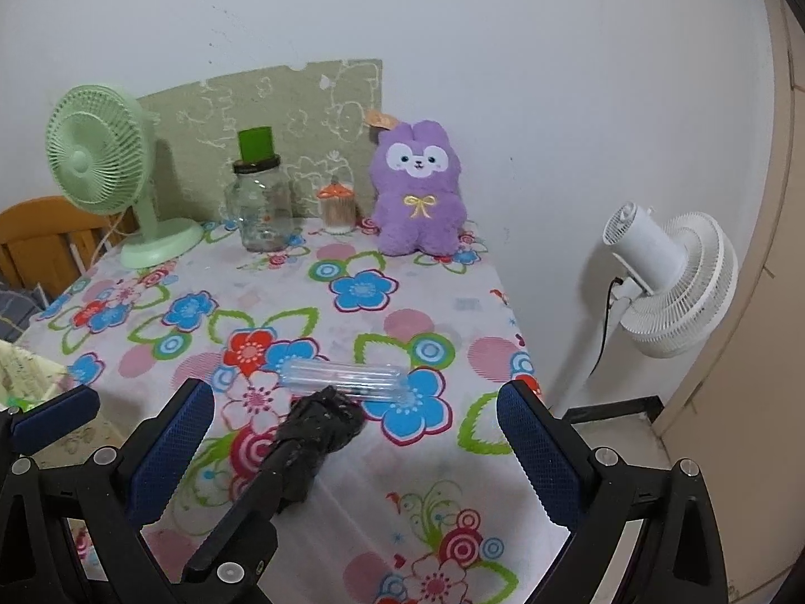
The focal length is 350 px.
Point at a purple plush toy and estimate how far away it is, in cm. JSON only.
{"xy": [414, 167], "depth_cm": 47.3}
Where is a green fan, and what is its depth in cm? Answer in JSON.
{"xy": [100, 136], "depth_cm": 35.4}
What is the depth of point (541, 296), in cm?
68.6
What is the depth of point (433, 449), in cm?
24.0
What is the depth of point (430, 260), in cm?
48.1
